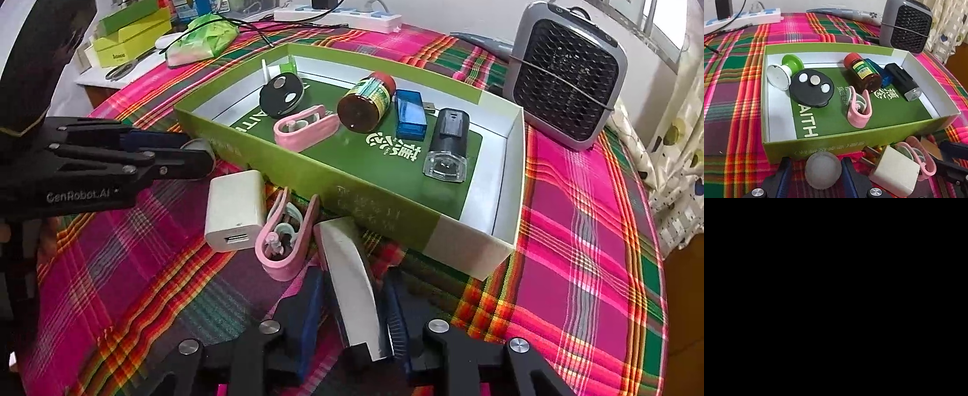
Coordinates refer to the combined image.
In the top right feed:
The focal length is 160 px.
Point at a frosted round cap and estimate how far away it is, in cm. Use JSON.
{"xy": [823, 171], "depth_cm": 11.1}
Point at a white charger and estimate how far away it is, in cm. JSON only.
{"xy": [894, 172], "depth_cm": 11.3}
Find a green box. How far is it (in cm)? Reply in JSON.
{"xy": [867, 144], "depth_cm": 13.3}
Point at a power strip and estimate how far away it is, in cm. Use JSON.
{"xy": [737, 22], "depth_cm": 30.7}
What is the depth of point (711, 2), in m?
0.363
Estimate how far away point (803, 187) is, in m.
0.120
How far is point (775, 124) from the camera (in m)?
0.151
